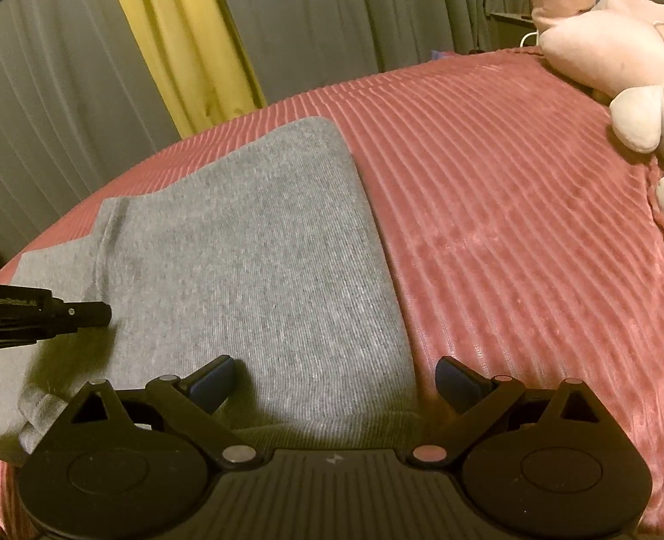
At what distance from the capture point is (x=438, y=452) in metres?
0.06

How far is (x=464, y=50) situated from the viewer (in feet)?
3.27

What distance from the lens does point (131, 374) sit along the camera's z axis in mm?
150

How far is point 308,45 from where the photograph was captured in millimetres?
904

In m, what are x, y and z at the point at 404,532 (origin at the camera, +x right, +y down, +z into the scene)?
(0.011, 0.040, 0.036)

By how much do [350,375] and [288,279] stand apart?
0.06m

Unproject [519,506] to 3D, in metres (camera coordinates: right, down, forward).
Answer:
(0.032, 0.040, 0.036)

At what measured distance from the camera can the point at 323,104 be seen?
37.4cm

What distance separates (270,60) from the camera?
906 millimetres

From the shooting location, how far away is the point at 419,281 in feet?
0.58

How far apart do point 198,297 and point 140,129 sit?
1.08 meters

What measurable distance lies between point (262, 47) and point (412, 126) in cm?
89.4

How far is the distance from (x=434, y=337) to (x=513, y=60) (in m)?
0.48

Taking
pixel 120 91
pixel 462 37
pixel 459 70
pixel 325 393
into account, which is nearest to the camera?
pixel 325 393

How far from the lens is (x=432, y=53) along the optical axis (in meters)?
0.91

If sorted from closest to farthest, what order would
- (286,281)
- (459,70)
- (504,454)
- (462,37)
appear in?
(504,454)
(286,281)
(459,70)
(462,37)

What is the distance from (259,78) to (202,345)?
1.07 meters

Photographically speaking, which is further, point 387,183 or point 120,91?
point 120,91

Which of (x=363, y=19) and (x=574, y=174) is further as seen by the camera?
(x=363, y=19)

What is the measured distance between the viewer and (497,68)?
340 mm

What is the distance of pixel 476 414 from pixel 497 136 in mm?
264

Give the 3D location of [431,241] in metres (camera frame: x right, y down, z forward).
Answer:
(0.063, -0.018, 0.194)

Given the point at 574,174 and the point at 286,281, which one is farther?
the point at 574,174
